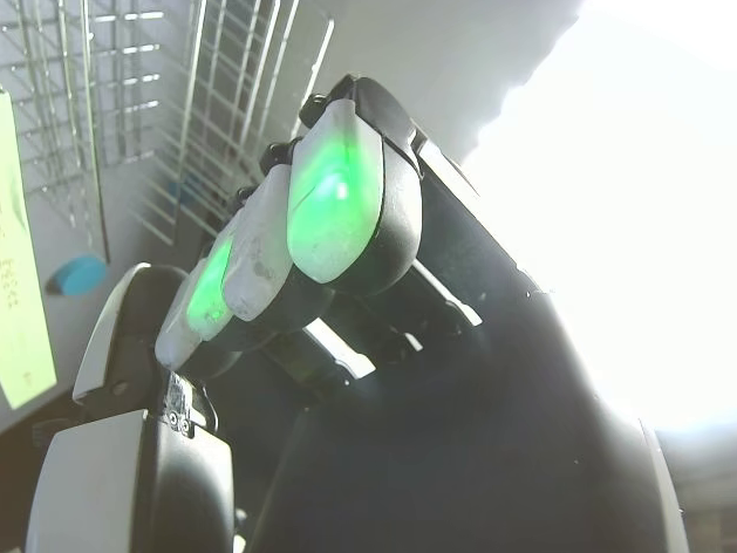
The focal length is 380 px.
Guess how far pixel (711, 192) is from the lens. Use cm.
35.3 cm.
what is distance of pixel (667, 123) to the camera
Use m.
0.330 m.
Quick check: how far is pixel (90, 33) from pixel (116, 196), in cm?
15.2 cm.
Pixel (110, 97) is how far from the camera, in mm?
308 mm.
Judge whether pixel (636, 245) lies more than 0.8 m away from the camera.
No.
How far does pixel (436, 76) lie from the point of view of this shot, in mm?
363 mm.
